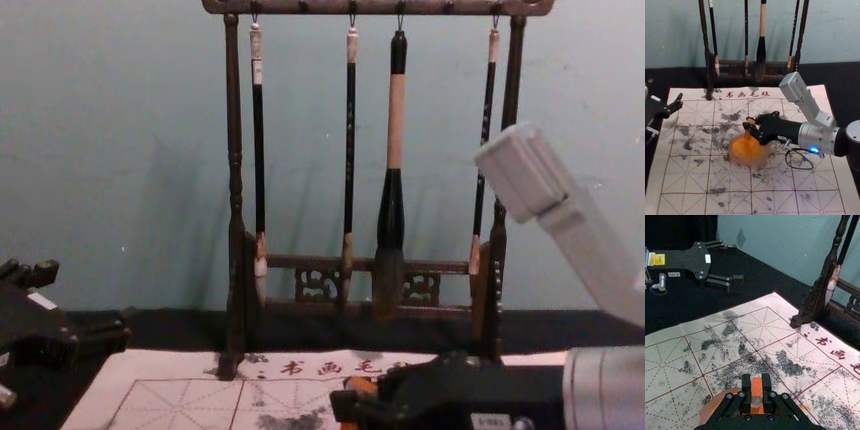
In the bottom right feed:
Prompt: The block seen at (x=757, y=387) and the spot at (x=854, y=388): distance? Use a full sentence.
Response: The real-world distance between the block seen at (x=757, y=387) and the spot at (x=854, y=388) is approximately 179 mm.

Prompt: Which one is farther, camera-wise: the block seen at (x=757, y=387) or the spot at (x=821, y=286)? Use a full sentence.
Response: Seen from the camera, of the block seen at (x=757, y=387) and the spot at (x=821, y=286) the further one is the spot at (x=821, y=286).

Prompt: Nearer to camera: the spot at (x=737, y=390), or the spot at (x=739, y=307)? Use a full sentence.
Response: From the camera's viewpoint, the closer of the spot at (x=737, y=390) and the spot at (x=739, y=307) is the spot at (x=737, y=390).

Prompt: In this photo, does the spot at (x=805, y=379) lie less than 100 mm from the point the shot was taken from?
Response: No.

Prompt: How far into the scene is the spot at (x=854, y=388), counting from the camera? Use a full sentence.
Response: From the lens, the spot at (x=854, y=388) is about 256 mm away.

